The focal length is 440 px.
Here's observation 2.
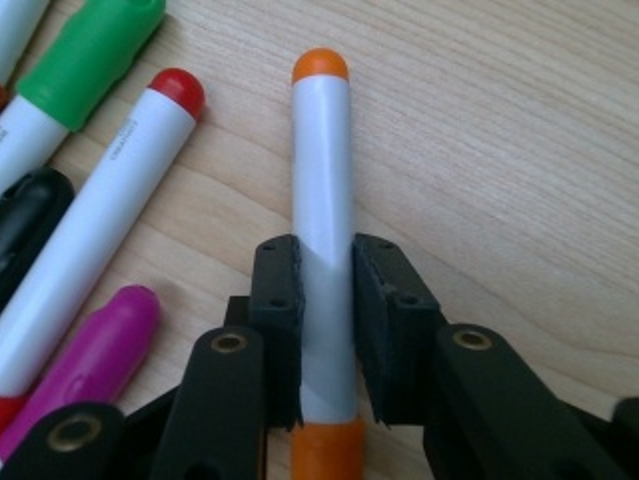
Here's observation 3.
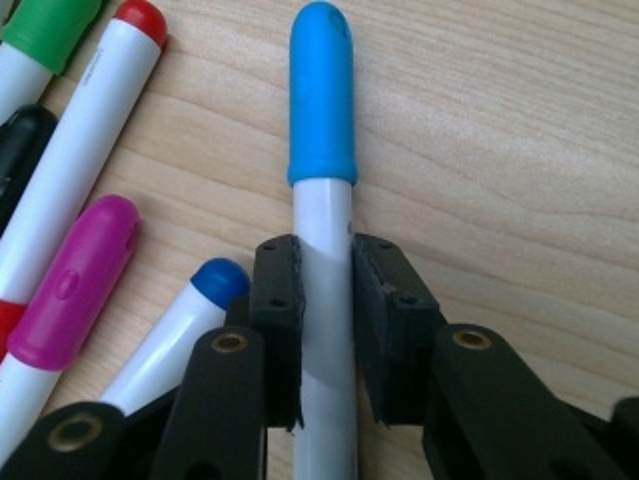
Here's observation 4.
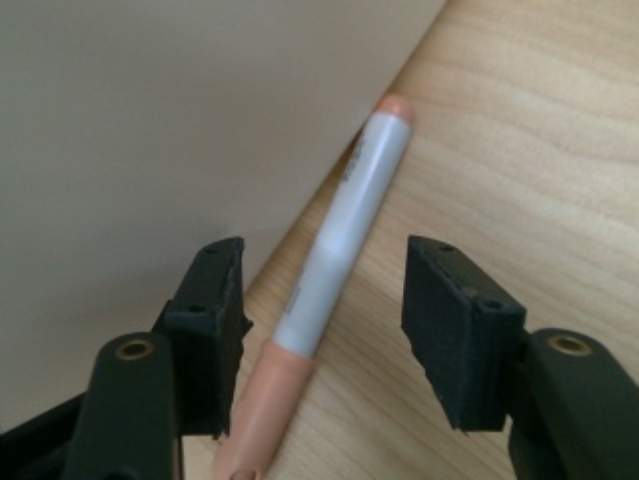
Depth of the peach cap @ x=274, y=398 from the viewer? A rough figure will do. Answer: 13 cm
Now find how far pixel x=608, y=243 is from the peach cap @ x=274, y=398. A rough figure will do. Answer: 11 cm
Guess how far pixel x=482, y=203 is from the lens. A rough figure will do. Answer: 14 cm
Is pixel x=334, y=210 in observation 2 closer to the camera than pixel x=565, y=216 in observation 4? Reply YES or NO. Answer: YES
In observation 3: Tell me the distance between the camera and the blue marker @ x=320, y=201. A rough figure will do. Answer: 9 cm
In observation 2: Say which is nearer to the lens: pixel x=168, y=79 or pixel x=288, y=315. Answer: pixel x=288, y=315
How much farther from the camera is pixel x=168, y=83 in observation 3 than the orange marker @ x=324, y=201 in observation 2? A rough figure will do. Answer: 4 cm
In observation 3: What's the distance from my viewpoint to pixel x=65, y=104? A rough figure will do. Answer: 13 cm
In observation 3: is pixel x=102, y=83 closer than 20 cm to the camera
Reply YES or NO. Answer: YES
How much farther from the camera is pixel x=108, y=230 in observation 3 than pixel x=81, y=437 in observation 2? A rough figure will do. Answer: 5 cm
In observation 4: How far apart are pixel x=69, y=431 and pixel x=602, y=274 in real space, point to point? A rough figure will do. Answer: 14 cm
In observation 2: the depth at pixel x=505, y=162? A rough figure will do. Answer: 12 cm
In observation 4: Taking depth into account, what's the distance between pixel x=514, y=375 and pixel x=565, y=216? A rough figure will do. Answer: 8 cm
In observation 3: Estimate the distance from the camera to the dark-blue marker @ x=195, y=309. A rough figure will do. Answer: 10 cm
